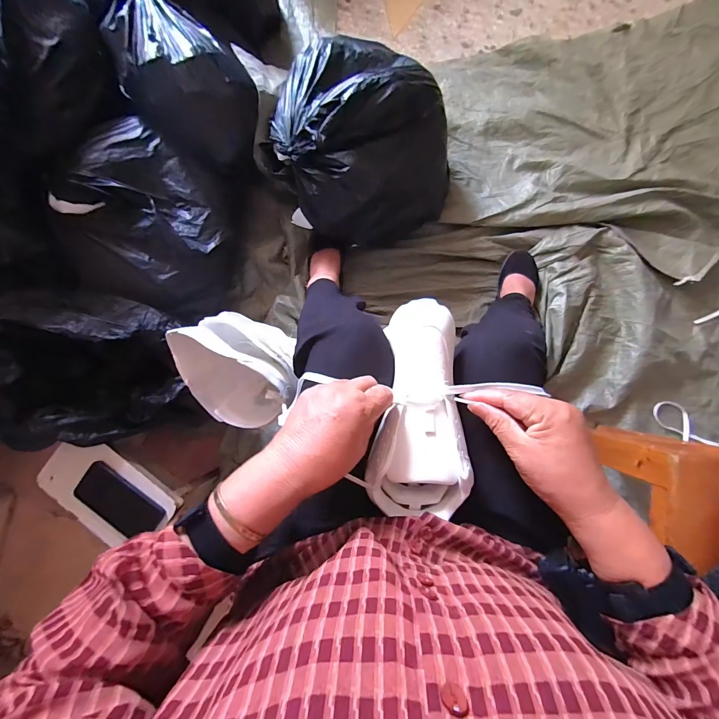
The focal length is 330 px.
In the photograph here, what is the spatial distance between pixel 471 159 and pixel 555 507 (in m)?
0.865

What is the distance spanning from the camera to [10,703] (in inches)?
7.80

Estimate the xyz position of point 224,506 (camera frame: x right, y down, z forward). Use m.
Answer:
(-0.108, 0.118, 0.264)

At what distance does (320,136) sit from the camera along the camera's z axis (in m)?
0.599

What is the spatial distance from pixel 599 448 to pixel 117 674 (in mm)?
598

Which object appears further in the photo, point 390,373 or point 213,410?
point 213,410

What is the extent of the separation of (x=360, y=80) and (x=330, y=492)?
0.700 m

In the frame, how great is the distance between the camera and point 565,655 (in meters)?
0.184

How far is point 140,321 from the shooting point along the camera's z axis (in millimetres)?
649

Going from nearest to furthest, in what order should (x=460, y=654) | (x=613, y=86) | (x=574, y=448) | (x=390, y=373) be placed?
(x=460, y=654)
(x=574, y=448)
(x=390, y=373)
(x=613, y=86)

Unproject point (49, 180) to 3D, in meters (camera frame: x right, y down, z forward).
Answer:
(-0.624, -0.361, 0.664)

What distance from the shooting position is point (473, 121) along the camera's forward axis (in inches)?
33.34

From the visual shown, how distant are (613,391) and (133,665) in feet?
3.120

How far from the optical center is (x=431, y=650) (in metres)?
0.181

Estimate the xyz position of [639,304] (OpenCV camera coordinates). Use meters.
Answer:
(0.660, -0.129, 0.778)

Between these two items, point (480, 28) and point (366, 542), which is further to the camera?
point (480, 28)

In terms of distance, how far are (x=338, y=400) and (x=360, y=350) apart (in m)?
0.101

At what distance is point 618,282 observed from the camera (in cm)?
81.3

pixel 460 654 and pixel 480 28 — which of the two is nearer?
pixel 460 654

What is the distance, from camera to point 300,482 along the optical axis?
0.899ft

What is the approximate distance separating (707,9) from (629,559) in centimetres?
141.6

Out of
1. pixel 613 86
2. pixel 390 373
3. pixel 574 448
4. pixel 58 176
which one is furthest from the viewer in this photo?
pixel 613 86

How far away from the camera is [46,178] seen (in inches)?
25.90
